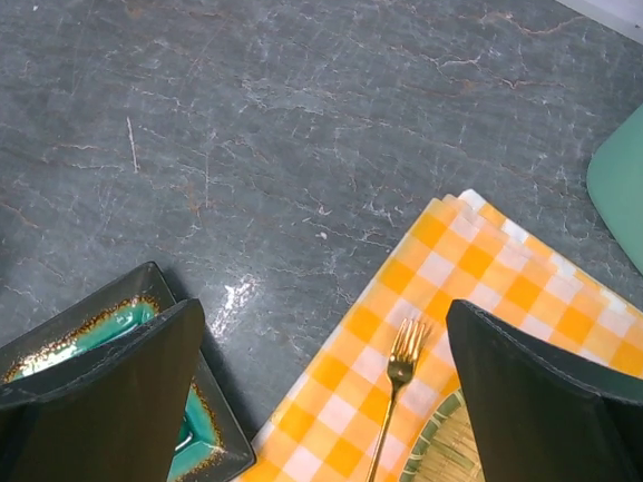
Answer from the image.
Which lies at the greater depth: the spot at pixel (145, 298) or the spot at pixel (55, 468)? the spot at pixel (145, 298)
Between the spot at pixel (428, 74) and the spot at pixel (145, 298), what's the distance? around 36.0 centimeters
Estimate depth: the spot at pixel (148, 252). around 43.9 centimeters
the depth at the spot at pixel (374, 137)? around 44.3 centimeters
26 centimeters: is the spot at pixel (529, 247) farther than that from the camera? yep
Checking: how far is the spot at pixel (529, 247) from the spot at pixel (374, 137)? around 18.3 centimeters
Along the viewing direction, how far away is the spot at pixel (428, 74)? around 45.4 centimeters
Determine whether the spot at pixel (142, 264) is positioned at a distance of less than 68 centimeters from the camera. yep
